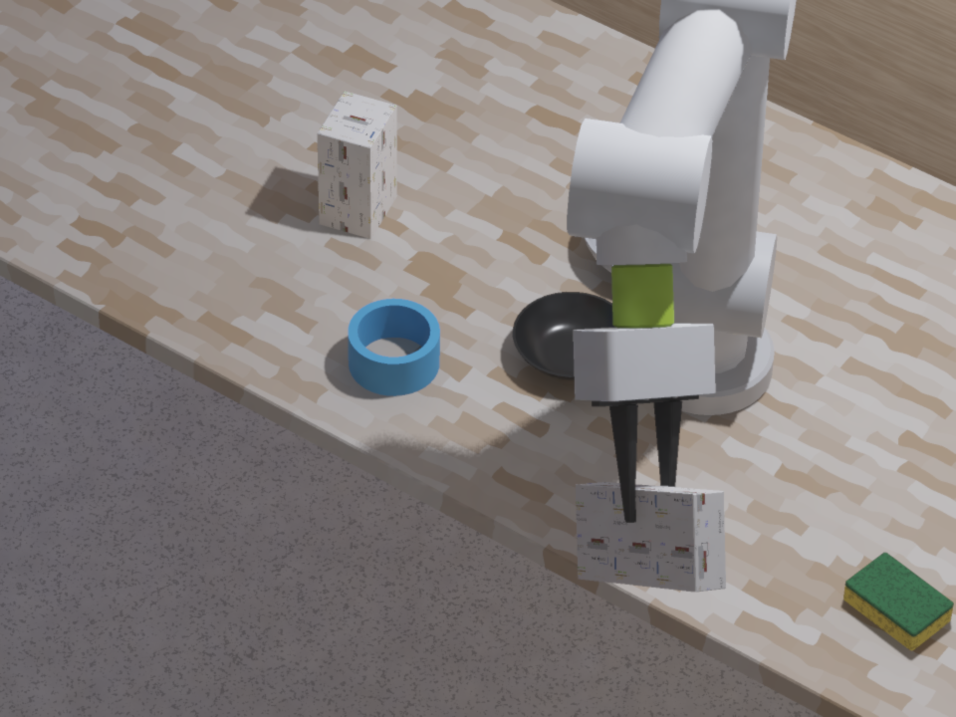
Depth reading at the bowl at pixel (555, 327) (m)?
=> 3.76 m
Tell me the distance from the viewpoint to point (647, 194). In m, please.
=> 3.17 m
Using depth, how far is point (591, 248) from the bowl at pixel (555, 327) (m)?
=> 0.10 m
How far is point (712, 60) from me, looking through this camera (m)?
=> 3.21 m
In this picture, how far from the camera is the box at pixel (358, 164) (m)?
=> 3.79 m
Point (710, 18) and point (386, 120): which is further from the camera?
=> point (386, 120)
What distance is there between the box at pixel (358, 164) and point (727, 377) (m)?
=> 0.46 m
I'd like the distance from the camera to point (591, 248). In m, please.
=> 3.79 m
